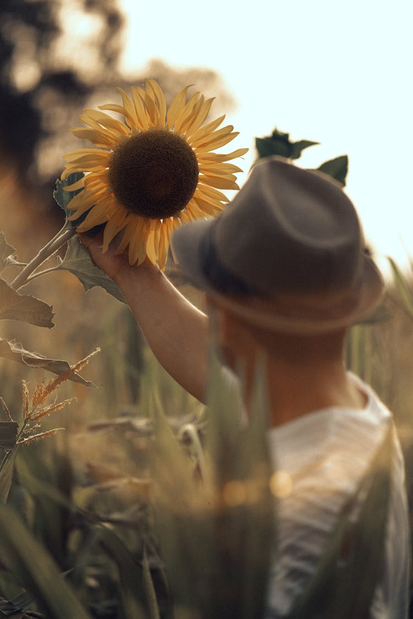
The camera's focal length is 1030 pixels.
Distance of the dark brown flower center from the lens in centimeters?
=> 140.6
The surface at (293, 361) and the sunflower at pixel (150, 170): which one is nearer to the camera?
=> surface at (293, 361)
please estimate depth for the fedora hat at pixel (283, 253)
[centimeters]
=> 118.8
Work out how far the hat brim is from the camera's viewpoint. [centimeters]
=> 117.8
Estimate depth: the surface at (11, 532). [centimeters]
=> 104.6
